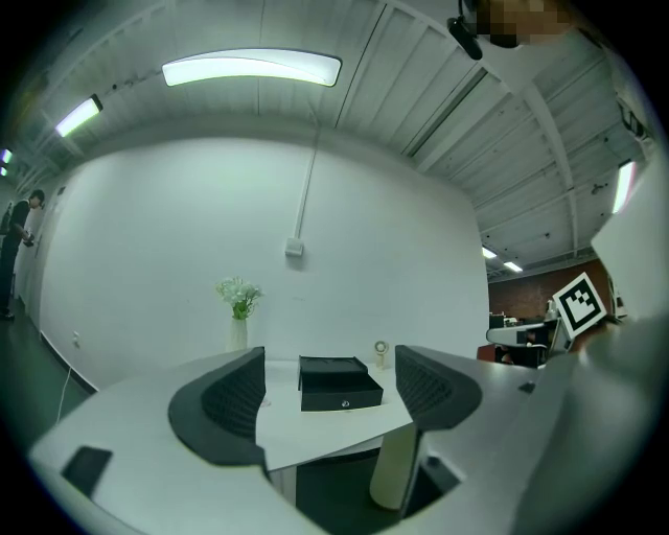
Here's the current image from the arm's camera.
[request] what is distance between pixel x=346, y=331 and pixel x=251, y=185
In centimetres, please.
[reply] 107.5 centimetres.
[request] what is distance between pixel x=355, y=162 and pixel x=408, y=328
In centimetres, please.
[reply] 132.0 centimetres.
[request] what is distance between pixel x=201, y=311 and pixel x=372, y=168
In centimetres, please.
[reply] 156.2 centimetres.
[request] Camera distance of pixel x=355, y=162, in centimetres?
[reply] 115.7 centimetres.
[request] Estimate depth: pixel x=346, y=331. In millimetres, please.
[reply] 822 millimetres.
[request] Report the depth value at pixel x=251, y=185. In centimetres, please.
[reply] 88.8 centimetres.
